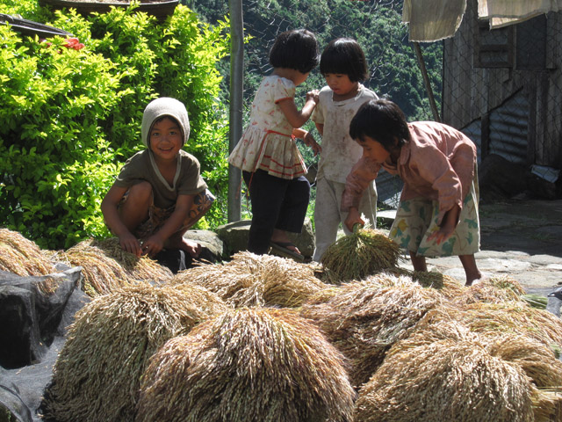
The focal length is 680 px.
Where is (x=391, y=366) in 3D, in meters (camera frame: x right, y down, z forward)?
(0.40, 0.56, 2.43)

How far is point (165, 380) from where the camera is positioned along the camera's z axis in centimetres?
230

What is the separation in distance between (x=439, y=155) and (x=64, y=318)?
7.48 feet

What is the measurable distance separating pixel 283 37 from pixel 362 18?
7434mm

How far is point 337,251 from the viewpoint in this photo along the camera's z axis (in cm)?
371

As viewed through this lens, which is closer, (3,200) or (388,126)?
(388,126)

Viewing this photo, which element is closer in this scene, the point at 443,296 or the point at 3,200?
the point at 443,296

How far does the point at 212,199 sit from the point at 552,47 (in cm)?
746

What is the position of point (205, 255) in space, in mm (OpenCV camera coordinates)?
(-584, 345, 5258)

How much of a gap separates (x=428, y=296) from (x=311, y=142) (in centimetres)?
257

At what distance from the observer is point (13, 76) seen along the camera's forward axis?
15.2ft

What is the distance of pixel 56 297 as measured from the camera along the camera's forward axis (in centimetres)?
323

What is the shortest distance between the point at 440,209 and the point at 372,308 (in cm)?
146

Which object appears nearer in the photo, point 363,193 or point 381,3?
point 363,193

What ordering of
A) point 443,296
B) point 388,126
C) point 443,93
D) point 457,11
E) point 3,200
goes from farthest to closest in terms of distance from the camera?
point 443,93 > point 457,11 > point 3,200 > point 388,126 > point 443,296

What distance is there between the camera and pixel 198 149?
258 inches

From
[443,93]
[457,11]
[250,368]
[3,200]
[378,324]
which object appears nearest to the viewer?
[250,368]

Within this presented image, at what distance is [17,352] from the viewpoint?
3004 mm

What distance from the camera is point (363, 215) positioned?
14.9 ft

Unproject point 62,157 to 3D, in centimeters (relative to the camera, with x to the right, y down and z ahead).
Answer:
(-158, -38, 488)

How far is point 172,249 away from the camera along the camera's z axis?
487 centimetres

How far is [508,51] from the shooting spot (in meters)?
10.8

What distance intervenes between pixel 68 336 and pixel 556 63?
954 cm
